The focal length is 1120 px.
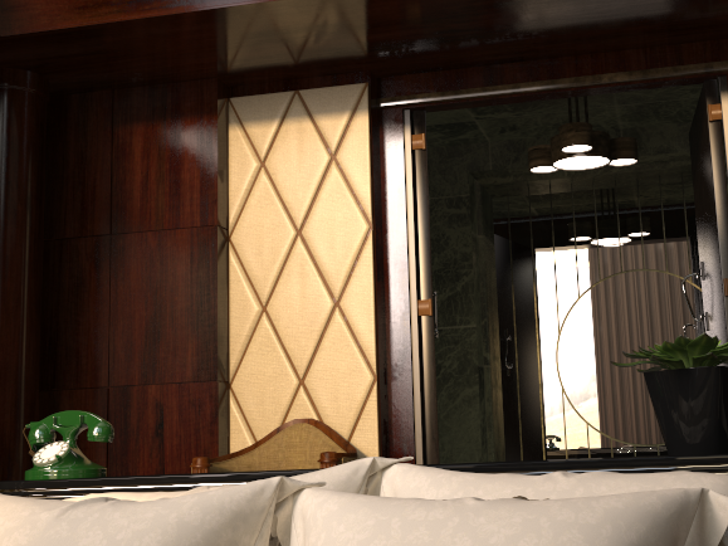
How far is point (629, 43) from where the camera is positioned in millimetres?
4229

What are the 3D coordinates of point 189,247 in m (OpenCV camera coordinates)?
(-0.69, -0.10, 4.44)

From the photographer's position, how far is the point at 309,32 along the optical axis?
4.06m

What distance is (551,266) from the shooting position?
605 centimetres

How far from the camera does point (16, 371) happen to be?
13.9 ft

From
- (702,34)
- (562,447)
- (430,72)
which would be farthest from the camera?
(562,447)

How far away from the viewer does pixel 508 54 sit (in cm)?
433

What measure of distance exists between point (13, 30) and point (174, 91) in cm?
72

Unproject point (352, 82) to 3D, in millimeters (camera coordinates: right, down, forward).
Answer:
(-45, -771, 4500)

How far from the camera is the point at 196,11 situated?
386 centimetres

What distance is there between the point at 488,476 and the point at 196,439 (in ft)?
9.19

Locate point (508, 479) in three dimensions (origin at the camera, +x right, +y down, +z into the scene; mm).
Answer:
(213, 303, 1637)

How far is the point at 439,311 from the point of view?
231 inches

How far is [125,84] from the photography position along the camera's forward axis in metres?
4.60

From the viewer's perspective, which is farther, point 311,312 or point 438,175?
point 438,175

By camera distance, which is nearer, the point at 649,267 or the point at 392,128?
the point at 392,128

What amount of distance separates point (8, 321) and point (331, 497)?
10.4 feet

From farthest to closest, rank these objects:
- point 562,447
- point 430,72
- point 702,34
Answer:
point 562,447 > point 430,72 > point 702,34

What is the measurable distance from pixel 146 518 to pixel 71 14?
303cm

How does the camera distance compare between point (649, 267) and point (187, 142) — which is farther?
point (649, 267)

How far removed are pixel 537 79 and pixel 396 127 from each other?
1.97 ft

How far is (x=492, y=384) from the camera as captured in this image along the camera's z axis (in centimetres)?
590

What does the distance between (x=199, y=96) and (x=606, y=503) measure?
358 centimetres
